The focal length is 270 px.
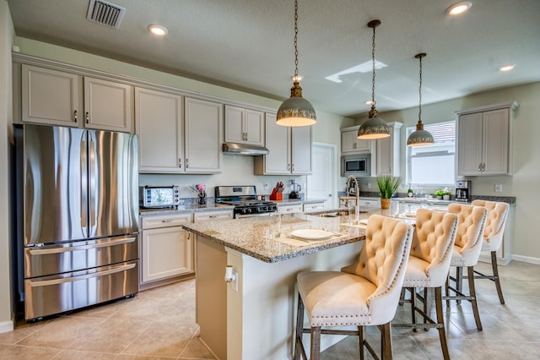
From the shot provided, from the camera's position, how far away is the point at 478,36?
2711 mm

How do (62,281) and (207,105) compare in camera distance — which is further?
(207,105)

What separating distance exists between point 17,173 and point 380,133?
3.44 meters

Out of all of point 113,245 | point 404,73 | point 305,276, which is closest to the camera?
point 305,276

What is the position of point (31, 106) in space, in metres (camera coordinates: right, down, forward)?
(-2.26, -0.69, 2.58)

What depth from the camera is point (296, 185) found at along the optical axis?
5.23m

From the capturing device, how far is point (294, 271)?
179 cm

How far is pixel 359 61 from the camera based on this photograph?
3.32 meters

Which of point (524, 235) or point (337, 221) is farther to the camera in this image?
point (524, 235)

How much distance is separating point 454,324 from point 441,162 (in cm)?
350

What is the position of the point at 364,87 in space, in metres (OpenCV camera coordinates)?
(1.47, -1.44, 4.25)

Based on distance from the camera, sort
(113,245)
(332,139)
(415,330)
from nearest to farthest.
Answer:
(415,330), (113,245), (332,139)

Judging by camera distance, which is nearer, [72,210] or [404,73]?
[72,210]

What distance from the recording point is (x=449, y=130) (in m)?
4.96

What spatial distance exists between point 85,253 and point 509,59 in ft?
16.7

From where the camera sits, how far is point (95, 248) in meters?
2.58

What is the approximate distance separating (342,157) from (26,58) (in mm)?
5331

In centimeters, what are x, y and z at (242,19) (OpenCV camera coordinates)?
(-25, -145, 245)

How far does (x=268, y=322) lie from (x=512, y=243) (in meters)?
4.57

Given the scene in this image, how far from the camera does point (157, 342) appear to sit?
2111mm

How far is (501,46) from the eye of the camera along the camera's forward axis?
2914 mm

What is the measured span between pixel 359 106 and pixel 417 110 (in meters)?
1.10

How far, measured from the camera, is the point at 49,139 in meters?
2.36
